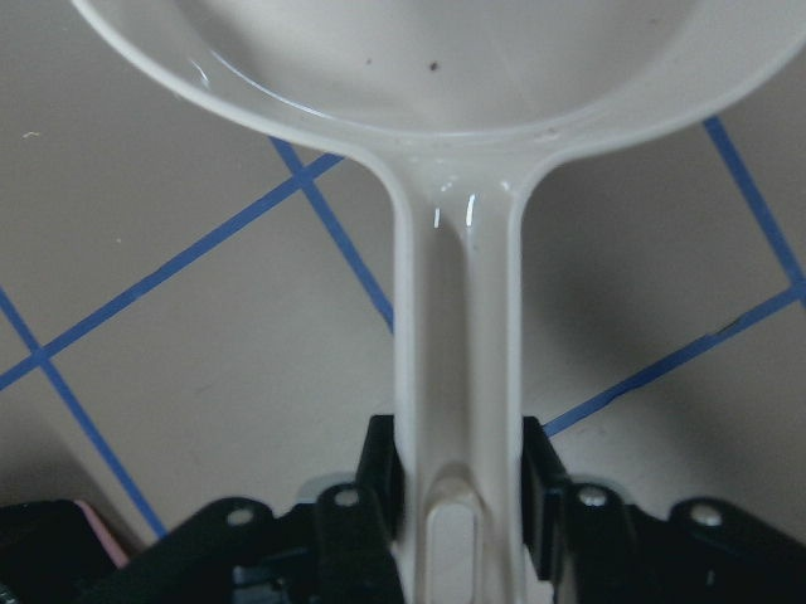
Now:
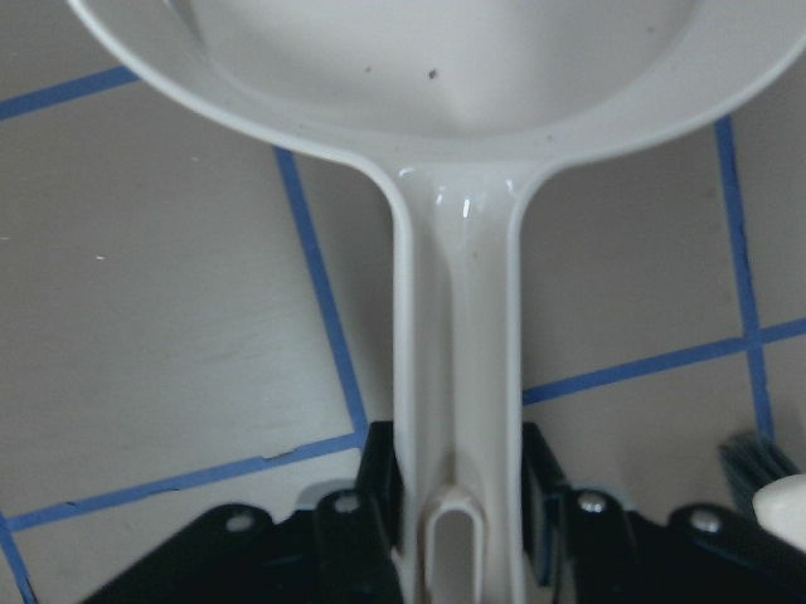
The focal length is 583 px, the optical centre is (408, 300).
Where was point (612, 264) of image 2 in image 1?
out of view
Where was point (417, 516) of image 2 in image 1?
moved
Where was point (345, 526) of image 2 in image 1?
on the gripper
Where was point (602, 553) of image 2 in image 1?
on the gripper
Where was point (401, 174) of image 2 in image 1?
moved
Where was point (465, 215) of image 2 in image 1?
moved
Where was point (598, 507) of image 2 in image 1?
on the gripper
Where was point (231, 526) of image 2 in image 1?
on the gripper
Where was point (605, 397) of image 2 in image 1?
out of view
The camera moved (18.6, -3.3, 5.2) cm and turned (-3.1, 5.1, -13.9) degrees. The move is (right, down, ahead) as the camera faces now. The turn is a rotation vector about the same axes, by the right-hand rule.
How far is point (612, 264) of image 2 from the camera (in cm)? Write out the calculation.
In image 1: out of view, so can't triangulate
Estimated depth ≈ 33.8 cm
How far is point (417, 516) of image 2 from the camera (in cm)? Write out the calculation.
In image 1: it moved, so can't triangulate
Estimated depth ≈ 13.8 cm
